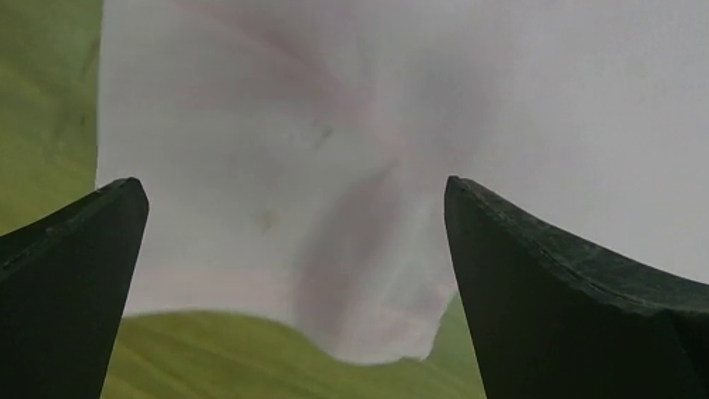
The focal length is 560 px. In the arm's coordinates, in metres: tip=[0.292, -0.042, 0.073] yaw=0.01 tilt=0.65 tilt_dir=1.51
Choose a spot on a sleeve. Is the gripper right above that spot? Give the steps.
Sleeve: at (326, 123)
Going straight down, the gripper lands at: (291, 136)
Offset right in the image ≈ 0.013 m
Offset up in the image ≈ 0.005 m
Image right, in the arm's axes = (cos(yaw), sin(yaw)) = (cos(0.01), sin(0.01)) = (1.000, 0.010)
Image up, in the arm's axes = (-sin(yaw), cos(yaw)) = (-0.010, 1.000)
Move = offset right · image right + offset up · image up = 0.013 · (1.000, 0.010) + 0.005 · (-0.010, 1.000) = (0.013, 0.005) m
Target = tip + move = (0.292, -0.042) + (0.013, 0.005) = (0.305, -0.037) m
Distance to move = √(0.013² + 0.005²) = 0.014 m
Lined up (within 0.02 m)? 0.014 < 0.02, so yes
